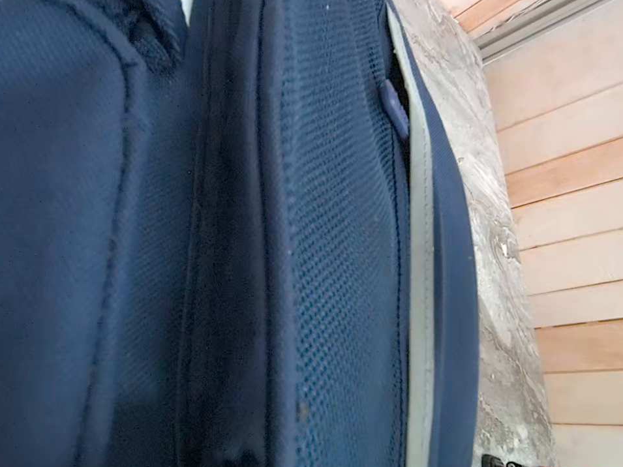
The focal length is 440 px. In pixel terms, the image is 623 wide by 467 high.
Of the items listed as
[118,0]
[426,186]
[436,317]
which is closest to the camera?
[118,0]

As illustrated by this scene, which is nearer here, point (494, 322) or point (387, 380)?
point (387, 380)

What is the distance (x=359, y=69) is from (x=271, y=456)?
13.5cm

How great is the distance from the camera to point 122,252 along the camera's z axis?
3.32 inches

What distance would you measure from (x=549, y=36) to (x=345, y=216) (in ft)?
2.585

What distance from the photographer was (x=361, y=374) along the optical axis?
12.5cm

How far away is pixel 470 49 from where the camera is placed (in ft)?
2.308

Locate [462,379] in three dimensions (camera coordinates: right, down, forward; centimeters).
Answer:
(6.3, 5.8, 18.7)

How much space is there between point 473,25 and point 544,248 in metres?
0.358

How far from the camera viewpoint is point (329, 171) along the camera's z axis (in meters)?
0.124

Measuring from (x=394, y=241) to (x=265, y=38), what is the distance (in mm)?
83

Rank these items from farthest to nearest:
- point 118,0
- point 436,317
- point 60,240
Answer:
point 436,317 > point 118,0 > point 60,240

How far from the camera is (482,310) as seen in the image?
517 mm

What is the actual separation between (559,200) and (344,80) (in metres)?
0.697

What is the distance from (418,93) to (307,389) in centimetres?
16.9

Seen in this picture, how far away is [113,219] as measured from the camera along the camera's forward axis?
0.085 metres

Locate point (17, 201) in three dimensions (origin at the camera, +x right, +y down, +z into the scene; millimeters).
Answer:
(-51, -5, 72)

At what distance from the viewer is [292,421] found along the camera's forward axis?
0.082 meters

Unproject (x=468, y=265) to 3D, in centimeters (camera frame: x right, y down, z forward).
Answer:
(7.5, 1.5, 22.1)

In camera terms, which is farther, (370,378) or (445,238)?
(445,238)

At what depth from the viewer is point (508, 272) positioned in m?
0.622

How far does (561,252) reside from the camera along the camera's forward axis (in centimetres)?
72.6

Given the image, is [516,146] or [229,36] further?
[516,146]
